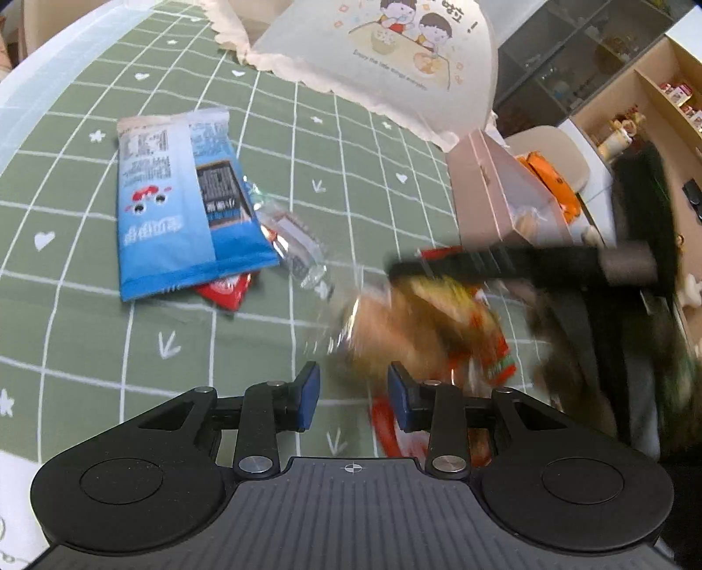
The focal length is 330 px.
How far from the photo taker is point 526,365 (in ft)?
1.020

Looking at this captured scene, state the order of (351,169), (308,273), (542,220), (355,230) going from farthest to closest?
1. (542,220)
2. (351,169)
3. (355,230)
4. (308,273)

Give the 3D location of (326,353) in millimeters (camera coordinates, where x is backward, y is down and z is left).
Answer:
(-202, 40, 15)

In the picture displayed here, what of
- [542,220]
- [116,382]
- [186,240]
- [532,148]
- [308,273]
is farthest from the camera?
[532,148]

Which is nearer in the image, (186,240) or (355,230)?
(186,240)

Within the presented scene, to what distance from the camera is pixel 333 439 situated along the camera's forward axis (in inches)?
7.02

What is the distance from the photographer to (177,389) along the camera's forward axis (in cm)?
14.6

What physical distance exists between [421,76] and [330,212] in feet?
0.956

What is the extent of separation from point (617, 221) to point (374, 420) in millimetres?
182

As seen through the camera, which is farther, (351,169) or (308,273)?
(351,169)

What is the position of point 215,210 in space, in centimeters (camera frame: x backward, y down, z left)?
(-17.7, -4.6, 8.0)

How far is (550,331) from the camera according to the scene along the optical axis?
0.550 feet

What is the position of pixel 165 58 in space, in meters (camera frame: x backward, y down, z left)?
(-0.244, -0.247, 0.199)

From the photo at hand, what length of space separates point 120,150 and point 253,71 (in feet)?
0.669

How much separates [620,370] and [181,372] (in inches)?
9.24

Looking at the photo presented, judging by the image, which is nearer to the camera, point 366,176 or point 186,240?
point 186,240

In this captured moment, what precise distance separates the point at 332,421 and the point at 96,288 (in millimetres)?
157

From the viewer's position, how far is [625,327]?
0.412 feet

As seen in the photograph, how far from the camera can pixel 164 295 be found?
0.162 meters

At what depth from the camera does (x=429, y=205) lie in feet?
1.117

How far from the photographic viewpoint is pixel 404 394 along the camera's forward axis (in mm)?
103

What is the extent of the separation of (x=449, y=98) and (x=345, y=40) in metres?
0.174

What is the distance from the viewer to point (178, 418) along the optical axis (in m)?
0.075
